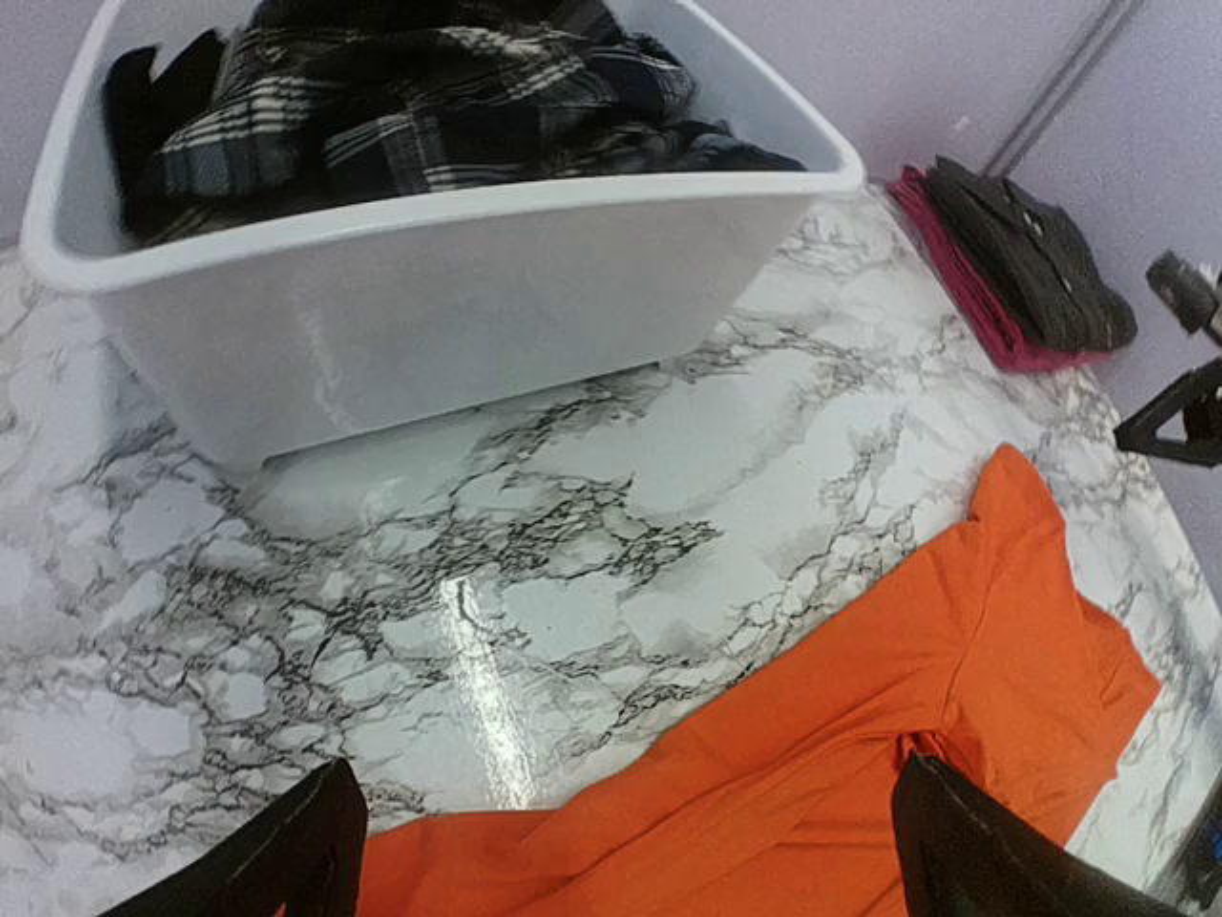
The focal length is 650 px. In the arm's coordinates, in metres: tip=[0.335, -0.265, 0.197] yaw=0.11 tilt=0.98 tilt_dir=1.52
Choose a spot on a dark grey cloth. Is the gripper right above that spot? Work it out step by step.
Dark grey cloth: at (358, 100)
Spot straight below the gripper: (530, 810)
Gap right in the picture ≈ -0.109 m
Gap up in the picture ≈ 0.256 m
Picture right, in the arm's axes = (cos(yaw), sin(yaw)) = (cos(0.11), sin(0.11)) = (0.994, 0.110)
Picture up, in the arm's axes = (-sin(yaw), cos(yaw)) = (-0.110, 0.994)
Move = gap right × picture right + gap up × picture up = -0.109 × (0.994, 0.110) + 0.256 × (-0.110, 0.994) = (-0.137, 0.242) m
New position = tip + move = (0.335, -0.265) + (-0.137, 0.242) = (0.198, -0.023) m
Length of the move = √((-0.137)² + 0.242²) = 0.278 m
Lined up (within 0.02 m)? 0.278 ≥ 0.02, so no
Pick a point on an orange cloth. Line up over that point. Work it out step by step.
Orange cloth: at (974, 660)
Spot straight below the gripper: (530, 810)
Gap right in the picture ≈ 0.255 m
Gap up in the picture ≈ 0.069 m
Picture right, in the arm's axes = (cos(yaw), sin(yaw)) = (cos(0.11), sin(0.11)) = (0.994, 0.110)
Picture up, in the arm's axes = (-sin(yaw), cos(yaw)) = (-0.110, 0.994)
Move = gap right × picture right + gap up × picture up = 0.255 × (0.994, 0.110) + 0.069 × (-0.110, 0.994) = (0.246, 0.097) m
New position = tip + move = (0.335, -0.265) + (0.246, 0.097) = (0.581, -0.168) m
Length of the move = √(0.246² + 0.097²) = 0.264 m
Lined up already (within 0.02 m)? 0.264 ≥ 0.02, so no
